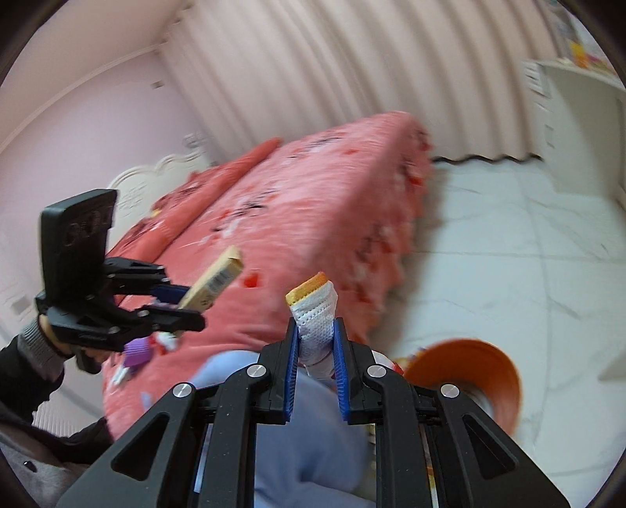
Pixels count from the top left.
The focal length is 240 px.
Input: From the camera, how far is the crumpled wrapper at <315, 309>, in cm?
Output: Around 12.3 centimetres.
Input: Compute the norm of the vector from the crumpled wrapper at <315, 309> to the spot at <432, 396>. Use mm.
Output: Just about 73 millimetres.
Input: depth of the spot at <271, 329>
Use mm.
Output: Its depth is about 416 millimetres.
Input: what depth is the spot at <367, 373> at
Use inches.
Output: Estimated at 3.1 inches.
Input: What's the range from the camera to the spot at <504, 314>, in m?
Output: 0.604 metres, roughly.
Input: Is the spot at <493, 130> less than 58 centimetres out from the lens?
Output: no
